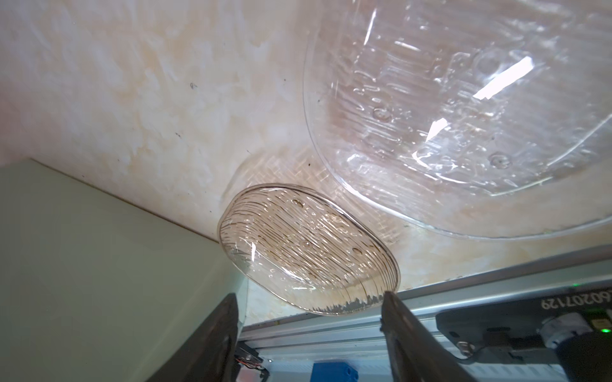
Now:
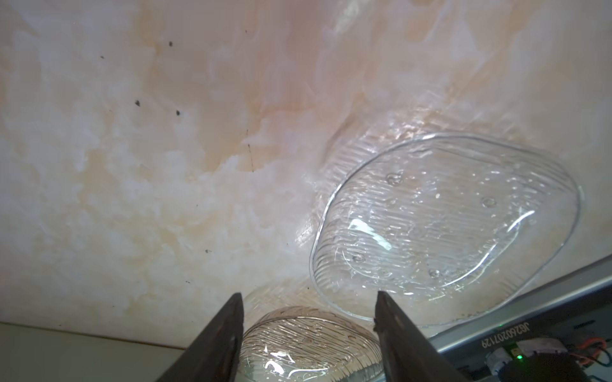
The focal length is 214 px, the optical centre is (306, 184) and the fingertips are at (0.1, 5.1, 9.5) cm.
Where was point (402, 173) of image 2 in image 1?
out of view
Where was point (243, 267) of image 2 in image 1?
[233, 117]
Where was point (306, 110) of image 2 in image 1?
out of view
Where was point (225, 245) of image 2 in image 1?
[211, 76]
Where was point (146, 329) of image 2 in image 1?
[150, 195]
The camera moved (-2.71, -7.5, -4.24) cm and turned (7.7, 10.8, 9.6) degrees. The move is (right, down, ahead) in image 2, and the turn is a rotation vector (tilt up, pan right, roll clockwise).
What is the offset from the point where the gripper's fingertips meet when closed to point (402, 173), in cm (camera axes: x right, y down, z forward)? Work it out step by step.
Same point in image 1: out of view, so can't triangulate
Estimated depth ≈ 13.1 cm
Right of the camera = (x − centre x) × depth / focal length = (402 − 306) × 13.1 / 214 = 5.9 cm
Down from the camera = (y − centre y) × depth / focal length = (173 − 184) × 13.1 / 214 = -0.7 cm
From the fingertips = (right, down, depth) − fingertips = (5.9, -0.7, 13.1) − (0.1, 5.1, 9.5) = (5.8, -5.8, 3.6) cm
Would the fingertips close on that exact spot? no
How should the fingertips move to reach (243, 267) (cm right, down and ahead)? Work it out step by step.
Same point in image 1: (233, 117)
Lens distortion: small, but non-square pixels can throw off triangulation
Estimated depth ≈ 17.5 cm
Right of the camera ≈ -5.2 cm
Down from the camera ≈ 6.3 cm
From the fingertips = (right, down, depth) − fingertips = (-5.2, 6.3, 17.5) − (0.1, 5.1, 9.5) = (-5.3, 1.2, 8.0) cm
Would the fingertips close on that exact spot? no
